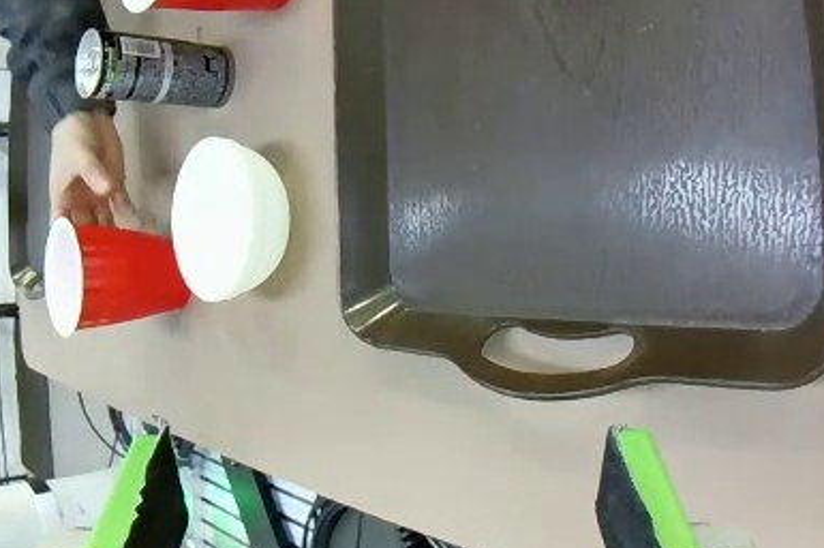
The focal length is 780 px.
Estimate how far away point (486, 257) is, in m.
0.397
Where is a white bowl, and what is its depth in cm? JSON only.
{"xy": [230, 208], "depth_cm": 52.1}
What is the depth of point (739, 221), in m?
0.294
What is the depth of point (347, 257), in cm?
45.0
